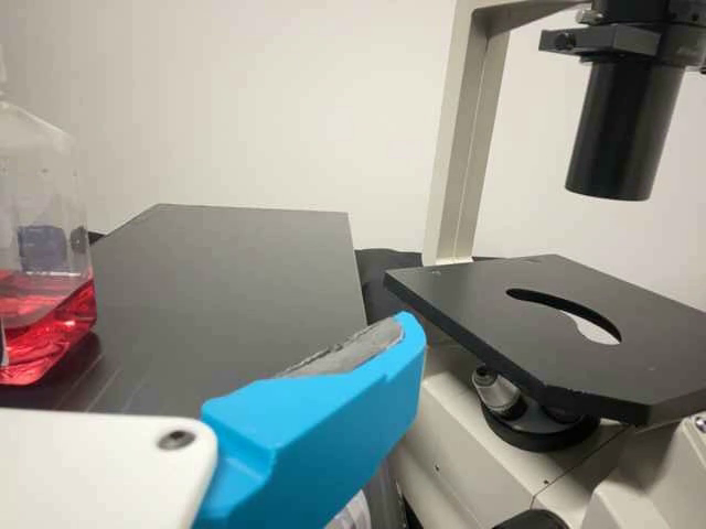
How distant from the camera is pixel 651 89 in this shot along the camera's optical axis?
252 millimetres

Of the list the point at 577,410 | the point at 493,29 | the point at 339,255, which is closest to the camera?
the point at 577,410

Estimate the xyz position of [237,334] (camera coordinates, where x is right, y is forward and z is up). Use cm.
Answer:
(-7.2, 30.0, -4.5)

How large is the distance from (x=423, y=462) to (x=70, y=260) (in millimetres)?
292

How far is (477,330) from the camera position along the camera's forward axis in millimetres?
276

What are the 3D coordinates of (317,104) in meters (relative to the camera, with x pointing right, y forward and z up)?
(-0.065, 0.858, 0.284)

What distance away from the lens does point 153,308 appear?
32.9 cm

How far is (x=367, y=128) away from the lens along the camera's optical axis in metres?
0.868

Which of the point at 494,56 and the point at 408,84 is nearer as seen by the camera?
the point at 494,56

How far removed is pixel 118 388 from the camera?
0.793 feet

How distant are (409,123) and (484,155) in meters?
0.493

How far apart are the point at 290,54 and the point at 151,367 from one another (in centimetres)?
70.7

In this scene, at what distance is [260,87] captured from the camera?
851 mm

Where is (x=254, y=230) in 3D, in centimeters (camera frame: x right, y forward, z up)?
(-10.9, 52.5, 3.6)

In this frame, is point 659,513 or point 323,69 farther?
point 323,69

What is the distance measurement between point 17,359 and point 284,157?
0.701m

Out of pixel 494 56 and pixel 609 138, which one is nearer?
pixel 609 138

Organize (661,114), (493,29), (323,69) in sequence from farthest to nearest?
(323,69), (493,29), (661,114)

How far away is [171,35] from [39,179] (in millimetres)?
712

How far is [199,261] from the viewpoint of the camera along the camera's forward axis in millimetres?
420

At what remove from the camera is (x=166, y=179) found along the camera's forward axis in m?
0.913

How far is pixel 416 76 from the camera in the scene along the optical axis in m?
0.838

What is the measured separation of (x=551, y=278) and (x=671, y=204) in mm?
705
